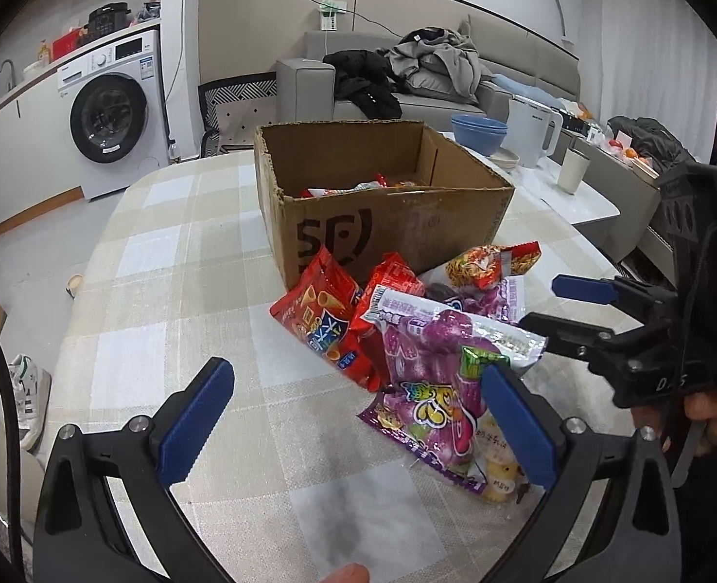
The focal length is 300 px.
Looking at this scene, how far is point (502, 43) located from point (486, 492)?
148.13 inches

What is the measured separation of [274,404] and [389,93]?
193.9cm

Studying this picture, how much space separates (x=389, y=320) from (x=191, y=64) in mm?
2369

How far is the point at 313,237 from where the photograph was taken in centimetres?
24.8

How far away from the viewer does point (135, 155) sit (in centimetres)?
146.6

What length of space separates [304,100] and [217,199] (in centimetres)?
137.9

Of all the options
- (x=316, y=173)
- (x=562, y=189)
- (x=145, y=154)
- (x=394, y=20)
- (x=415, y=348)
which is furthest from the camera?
(x=394, y=20)

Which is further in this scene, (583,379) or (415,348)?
(583,379)

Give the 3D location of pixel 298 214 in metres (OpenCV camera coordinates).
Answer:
(-0.047, -0.060, 0.226)

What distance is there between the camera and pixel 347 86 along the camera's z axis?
151.7 centimetres

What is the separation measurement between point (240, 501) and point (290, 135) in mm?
409

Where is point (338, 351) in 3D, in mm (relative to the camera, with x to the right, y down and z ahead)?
(-17, 52, 255)

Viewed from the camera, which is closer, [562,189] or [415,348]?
[415,348]

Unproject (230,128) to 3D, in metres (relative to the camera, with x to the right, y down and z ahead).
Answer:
(-1.117, -1.404, 2.146)

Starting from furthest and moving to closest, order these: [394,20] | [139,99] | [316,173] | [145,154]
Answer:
[394,20]
[145,154]
[139,99]
[316,173]

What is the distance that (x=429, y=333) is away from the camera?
176mm

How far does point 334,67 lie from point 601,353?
198.8 centimetres

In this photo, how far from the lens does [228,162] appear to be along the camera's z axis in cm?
57.4

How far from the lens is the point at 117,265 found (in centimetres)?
33.3

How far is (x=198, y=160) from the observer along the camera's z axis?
0.585m

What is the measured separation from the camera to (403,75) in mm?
1828

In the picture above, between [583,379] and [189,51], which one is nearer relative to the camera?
[583,379]

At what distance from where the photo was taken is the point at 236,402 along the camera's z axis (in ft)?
0.776
